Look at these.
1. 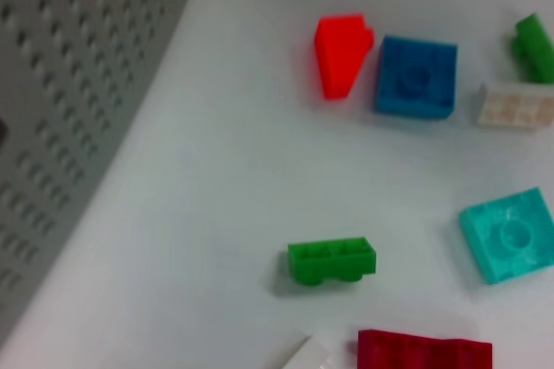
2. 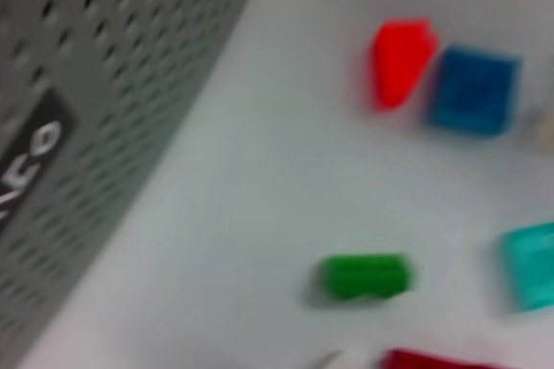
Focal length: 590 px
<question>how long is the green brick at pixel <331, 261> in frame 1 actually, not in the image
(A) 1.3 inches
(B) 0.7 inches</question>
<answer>(A)</answer>
